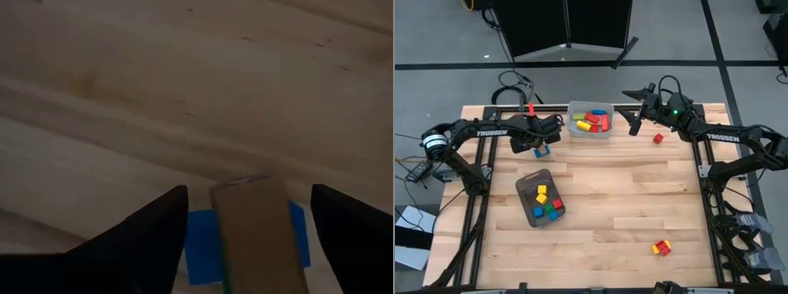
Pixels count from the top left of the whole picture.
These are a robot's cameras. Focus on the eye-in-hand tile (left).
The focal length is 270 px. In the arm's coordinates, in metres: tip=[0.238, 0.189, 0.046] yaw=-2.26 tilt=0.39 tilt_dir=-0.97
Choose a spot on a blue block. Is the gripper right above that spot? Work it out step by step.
Blue block: at (196, 246)
Spot straight below the gripper: (251, 195)
Error right in the image ≈ -0.023 m
Error up in the image ≈ -0.028 m
Image right, in the arm's axes = (cos(yaw), sin(yaw)) = (cos(-2.26), sin(-2.26)) = (-0.636, -0.772)
Image up, in the arm's axes = (-sin(yaw), cos(yaw)) = (0.772, -0.636)
Move = error right * image right + error up * image up = -0.023 * (-0.636, -0.772) + (-0.028) * (0.772, -0.636) = (-0.007, 0.036) m
New position = tip + move = (0.238, 0.189) + (-0.007, 0.036) = (0.231, 0.225) m
Distance to move = sqrt((-0.007)^2 + 0.036^2) = 0.037 m
Lined up (within 0.02 m)? 0.037 >= 0.02, so no
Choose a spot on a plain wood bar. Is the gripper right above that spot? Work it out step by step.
Plain wood bar: at (254, 229)
Spot straight below the gripper: (251, 195)
Error right in the image ≈ -0.004 m
Error up in the image ≈ -0.008 m
Image right, in the arm's axes = (cos(yaw), sin(yaw)) = (cos(-2.26), sin(-2.26)) = (-0.636, -0.772)
Image up, in the arm's axes = (-sin(yaw), cos(yaw)) = (0.772, -0.636)
Move = error right * image right + error up * image up = -0.004 * (-0.636, -0.772) + (-0.008) * (0.772, -0.636) = (-0.004, 0.008) m
New position = tip + move = (0.238, 0.189) + (-0.004, 0.008) = (0.234, 0.197) m
Distance to move = sqrt((-0.004)^2 + 0.008^2) = 0.009 m
Lined up (within 0.02 m)? 0.009 < 0.02, so yes
